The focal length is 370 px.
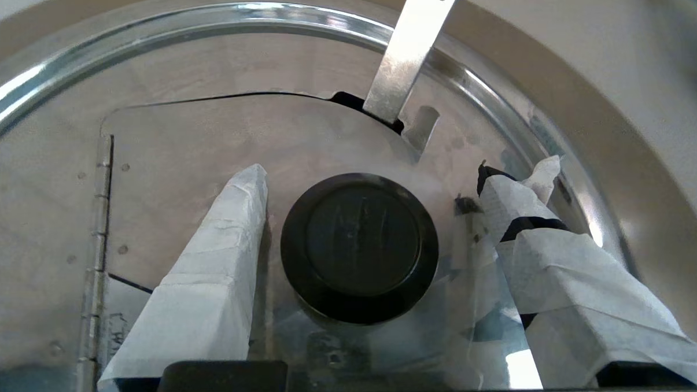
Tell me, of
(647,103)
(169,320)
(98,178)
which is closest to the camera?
(169,320)

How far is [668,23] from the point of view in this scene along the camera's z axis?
191 mm

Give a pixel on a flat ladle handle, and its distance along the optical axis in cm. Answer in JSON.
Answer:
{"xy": [410, 50], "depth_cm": 13.2}

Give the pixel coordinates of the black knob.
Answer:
[359, 247]

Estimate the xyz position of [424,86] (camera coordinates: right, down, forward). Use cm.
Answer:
(3.2, -4.7, 15.8)

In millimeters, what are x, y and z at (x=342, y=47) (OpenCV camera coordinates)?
(-3, -65, 163)

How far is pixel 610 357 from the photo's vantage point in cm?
6.2

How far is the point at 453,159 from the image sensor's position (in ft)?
0.465

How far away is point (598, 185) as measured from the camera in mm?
150

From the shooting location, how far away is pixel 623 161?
0.155m

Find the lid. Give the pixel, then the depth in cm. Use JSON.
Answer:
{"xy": [193, 142], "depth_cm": 13.1}

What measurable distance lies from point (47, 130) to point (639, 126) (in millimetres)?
237

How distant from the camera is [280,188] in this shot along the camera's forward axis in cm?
13.0

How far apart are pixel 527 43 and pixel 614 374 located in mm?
159

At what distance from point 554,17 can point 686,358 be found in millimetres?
178

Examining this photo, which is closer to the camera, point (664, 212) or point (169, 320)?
point (169, 320)

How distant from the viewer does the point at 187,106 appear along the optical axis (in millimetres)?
136

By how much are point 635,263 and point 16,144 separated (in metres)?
0.229

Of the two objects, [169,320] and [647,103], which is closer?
[169,320]

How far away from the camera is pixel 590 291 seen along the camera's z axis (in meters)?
0.075
